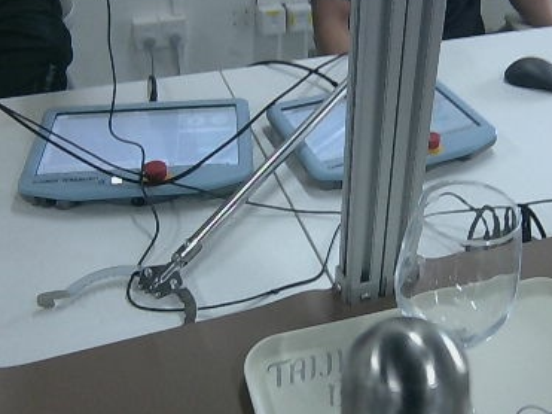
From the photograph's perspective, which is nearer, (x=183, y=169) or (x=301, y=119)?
(x=183, y=169)

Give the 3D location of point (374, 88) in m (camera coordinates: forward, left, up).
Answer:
(0.501, -0.071, 0.086)

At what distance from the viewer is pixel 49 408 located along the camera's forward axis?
0.54m

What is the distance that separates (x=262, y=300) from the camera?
780mm

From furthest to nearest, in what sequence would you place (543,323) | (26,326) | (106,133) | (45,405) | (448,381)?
(106,133) → (26,326) → (543,323) → (45,405) → (448,381)

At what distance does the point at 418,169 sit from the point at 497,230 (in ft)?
0.52

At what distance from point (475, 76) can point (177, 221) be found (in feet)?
2.06

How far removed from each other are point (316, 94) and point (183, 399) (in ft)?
2.35

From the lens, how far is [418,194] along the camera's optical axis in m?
0.56

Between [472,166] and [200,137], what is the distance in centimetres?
39.4

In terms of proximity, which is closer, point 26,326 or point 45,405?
point 45,405

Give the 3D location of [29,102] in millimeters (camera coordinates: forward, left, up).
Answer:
(1148, 386, 165)

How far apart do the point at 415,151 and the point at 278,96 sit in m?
0.64

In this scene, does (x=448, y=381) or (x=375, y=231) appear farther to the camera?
(x=375, y=231)

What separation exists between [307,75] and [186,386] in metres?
0.77

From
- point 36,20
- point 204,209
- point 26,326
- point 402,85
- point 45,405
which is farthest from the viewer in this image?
point 36,20

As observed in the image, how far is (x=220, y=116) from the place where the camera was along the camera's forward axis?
41.54 inches

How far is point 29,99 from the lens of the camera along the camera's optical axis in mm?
1152

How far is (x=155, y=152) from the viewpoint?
3.223 ft

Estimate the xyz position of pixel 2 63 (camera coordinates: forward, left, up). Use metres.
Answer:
(1.325, 0.492, 0.260)

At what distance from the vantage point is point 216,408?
530 mm

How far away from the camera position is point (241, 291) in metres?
0.79

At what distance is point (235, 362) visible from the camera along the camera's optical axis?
22.27 inches
